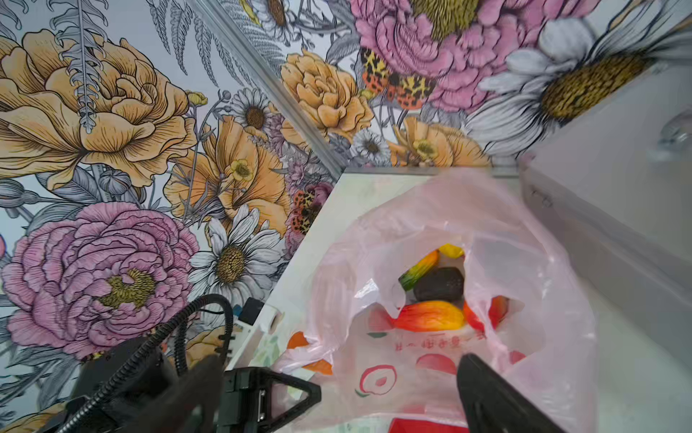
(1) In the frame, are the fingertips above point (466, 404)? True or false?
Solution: true
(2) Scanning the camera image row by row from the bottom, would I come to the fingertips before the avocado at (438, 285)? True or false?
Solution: true
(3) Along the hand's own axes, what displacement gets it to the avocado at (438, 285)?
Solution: right by 167 millimeters, down by 169 millimeters and forward by 253 millimeters
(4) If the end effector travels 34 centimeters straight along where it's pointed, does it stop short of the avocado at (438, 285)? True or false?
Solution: false
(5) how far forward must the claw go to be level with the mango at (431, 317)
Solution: about 220 millimeters
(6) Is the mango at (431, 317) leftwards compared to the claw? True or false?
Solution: false
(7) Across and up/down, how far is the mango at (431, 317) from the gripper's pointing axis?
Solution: right by 149 millimeters and down by 201 millimeters
